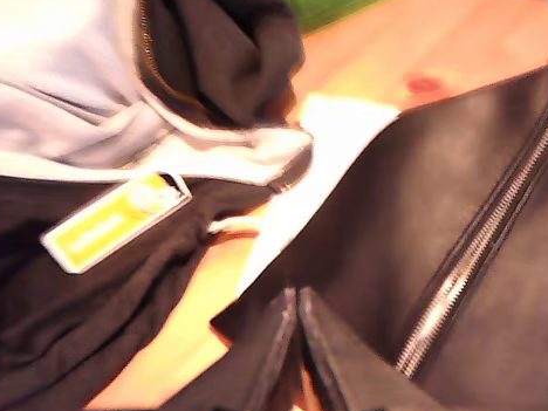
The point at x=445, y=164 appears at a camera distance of 29 cm.
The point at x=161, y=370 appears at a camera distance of 35 cm.
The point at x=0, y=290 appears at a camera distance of 38 cm.
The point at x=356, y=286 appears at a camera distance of 30 cm.
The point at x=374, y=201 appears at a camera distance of 31 cm.
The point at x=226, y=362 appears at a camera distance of 9 cm.
